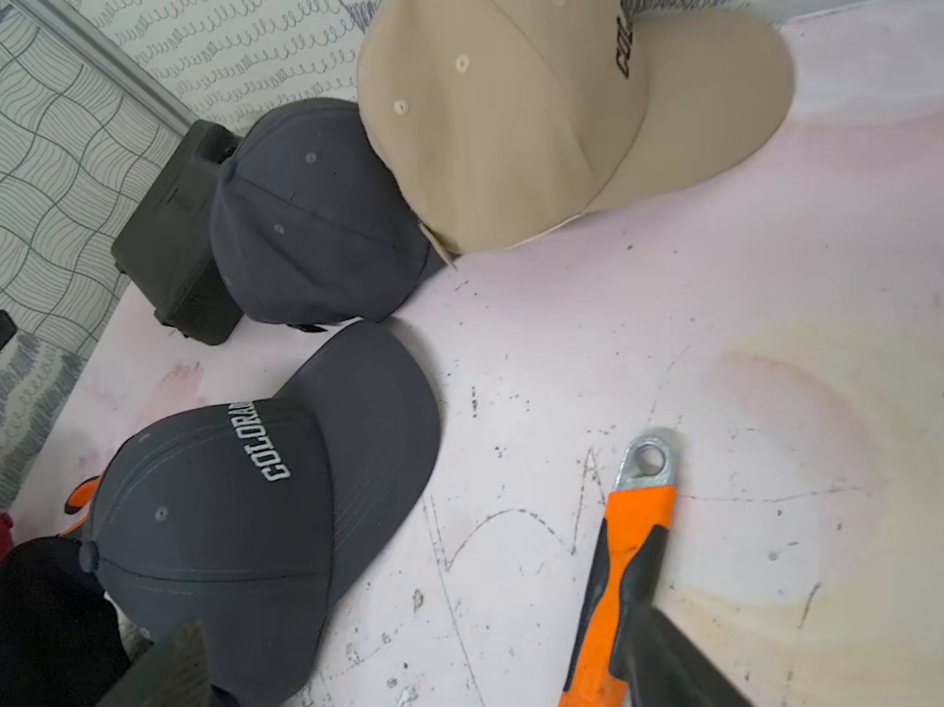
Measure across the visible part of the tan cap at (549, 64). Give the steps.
True size ≈ 24.2 cm
Opposite edges: (364, 126), (711, 10)
Size in pixels = sqrt((711 - 364)^2 + (126 - 10)^2) = 366 px
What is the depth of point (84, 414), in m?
0.648
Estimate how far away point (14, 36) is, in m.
0.660
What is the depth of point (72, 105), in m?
0.710
